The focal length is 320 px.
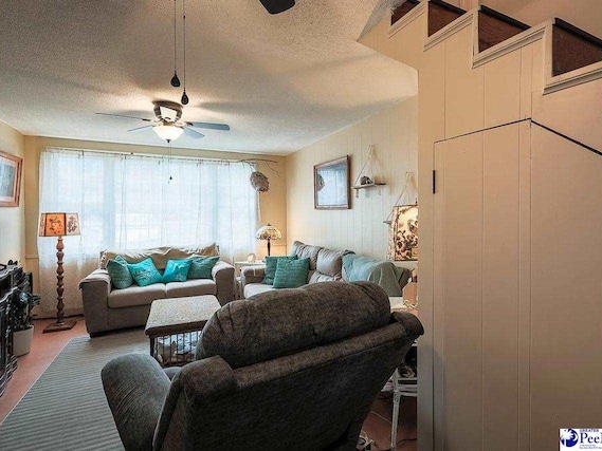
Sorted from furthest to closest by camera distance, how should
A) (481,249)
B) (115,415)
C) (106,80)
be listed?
(106,80), (481,249), (115,415)

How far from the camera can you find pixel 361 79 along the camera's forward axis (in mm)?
2588

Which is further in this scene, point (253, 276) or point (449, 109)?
point (253, 276)

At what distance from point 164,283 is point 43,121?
92.2 inches

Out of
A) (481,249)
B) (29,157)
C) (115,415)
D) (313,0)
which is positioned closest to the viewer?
(115,415)

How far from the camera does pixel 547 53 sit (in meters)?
1.12

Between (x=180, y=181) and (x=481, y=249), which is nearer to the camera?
(x=481, y=249)

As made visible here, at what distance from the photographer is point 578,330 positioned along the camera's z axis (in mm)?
1096

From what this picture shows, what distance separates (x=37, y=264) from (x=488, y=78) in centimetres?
530

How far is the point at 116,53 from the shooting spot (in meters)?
2.05

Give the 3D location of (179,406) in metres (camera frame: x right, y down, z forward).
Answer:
(-0.31, 0.46, 0.79)

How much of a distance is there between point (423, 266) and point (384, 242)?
179cm

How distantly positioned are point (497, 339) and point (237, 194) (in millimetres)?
4460

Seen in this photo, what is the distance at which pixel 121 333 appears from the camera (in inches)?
144

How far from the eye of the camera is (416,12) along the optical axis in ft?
5.16

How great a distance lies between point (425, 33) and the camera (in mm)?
1541

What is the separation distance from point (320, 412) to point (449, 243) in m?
0.91

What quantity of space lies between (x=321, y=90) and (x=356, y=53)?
25.4 inches

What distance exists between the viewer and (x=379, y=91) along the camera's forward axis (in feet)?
9.31

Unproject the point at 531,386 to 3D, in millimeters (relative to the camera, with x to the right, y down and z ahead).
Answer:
(843, 589, 1206)

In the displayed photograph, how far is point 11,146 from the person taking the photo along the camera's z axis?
369 cm

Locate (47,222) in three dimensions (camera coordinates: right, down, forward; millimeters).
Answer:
(-3011, -37, 3653)

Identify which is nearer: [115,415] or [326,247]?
[115,415]
